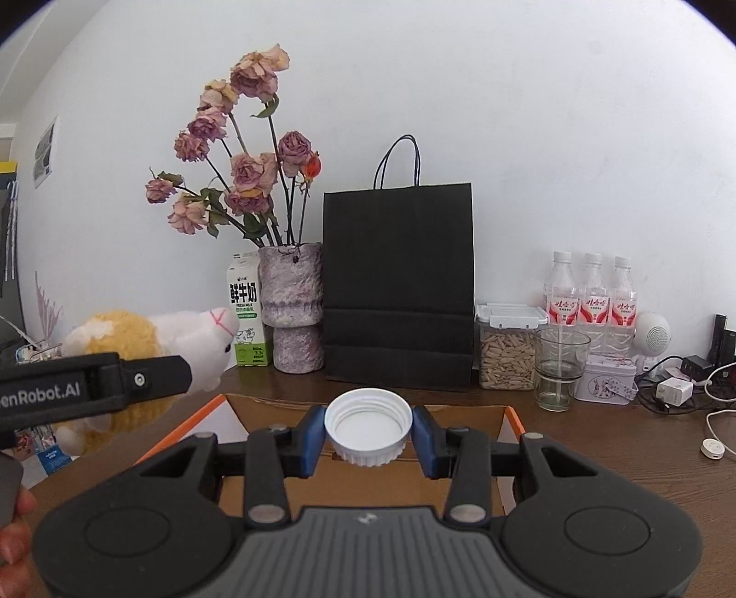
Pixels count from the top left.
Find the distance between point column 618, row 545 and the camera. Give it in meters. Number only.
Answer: 0.04
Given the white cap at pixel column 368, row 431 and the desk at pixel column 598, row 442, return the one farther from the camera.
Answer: desk
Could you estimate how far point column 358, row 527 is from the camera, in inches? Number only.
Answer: 2
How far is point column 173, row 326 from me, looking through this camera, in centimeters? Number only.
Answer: 16
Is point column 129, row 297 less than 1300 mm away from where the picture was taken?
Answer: Yes.
